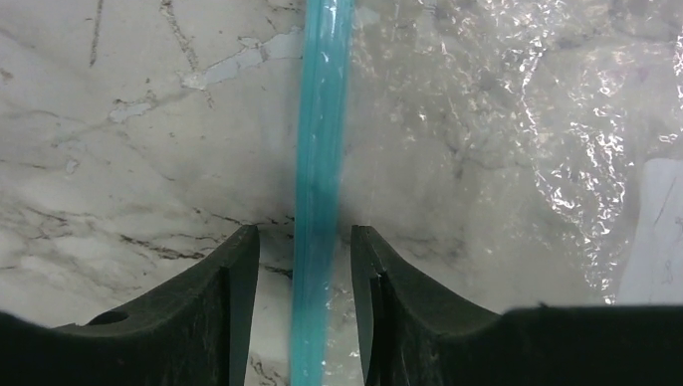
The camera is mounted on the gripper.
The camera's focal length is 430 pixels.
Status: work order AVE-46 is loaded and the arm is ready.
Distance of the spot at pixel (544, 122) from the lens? That's 14.3 cm.
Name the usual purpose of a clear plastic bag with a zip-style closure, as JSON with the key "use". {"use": "storing and sealing items"}
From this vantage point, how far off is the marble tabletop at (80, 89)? About 13.0 cm.
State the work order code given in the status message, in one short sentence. The work order code is AVE-46.
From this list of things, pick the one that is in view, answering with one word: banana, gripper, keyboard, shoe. Gripper
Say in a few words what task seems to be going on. Handling a clear plastic bag
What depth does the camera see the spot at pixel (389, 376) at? Roughly 8.0 cm.
